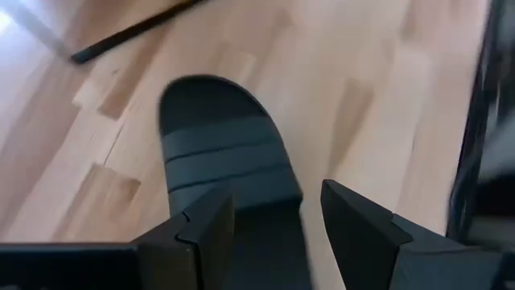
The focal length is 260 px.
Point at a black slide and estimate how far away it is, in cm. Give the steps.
Location: (224, 149)
Opposite edges: (168, 192), (294, 176)
Size in the image = sqrt((294 - 168)**2 + (192 - 176)**2) = 127 px
Physical size ~ 8.6 cm
Distance from the camera = focal length * physical size / size in the image = 260 * 8.6 / 127 = 17.6 cm
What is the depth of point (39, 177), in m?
0.21
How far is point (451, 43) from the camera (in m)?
0.29
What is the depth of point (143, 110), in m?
0.23
